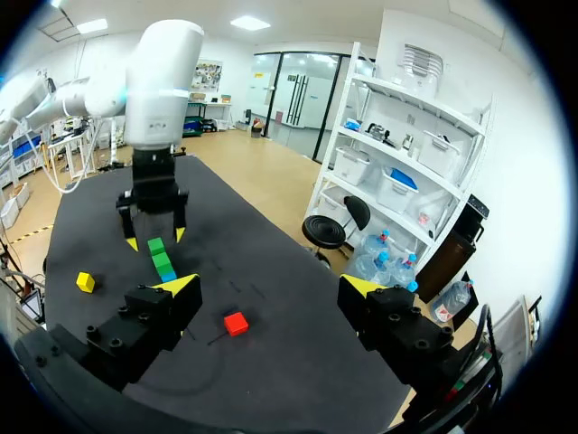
What's the camera's distance to the spot at pixel (269, 132)? I need it in inches. Just the number.

158.2

How much distance separates the camera from the spot at pixel (186, 170)? I need it in inches. Just the number.

28.5

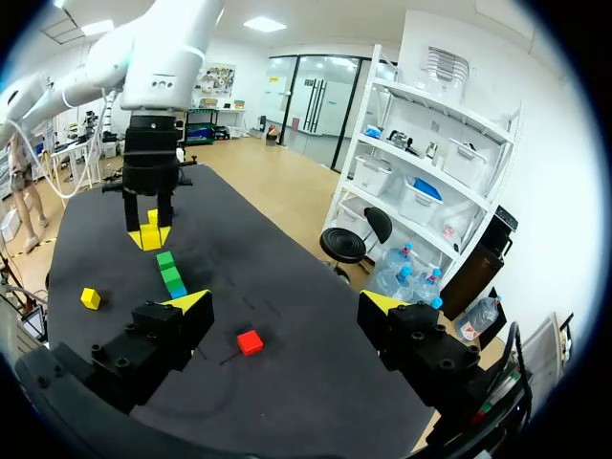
What's the camera's distance to the spot at pixel (195, 114)? I need it in inches. Just the number.

134.1

How much distance separates the camera from the spot at pixel (416, 241)? I need it in inches. Just the number.

56.1

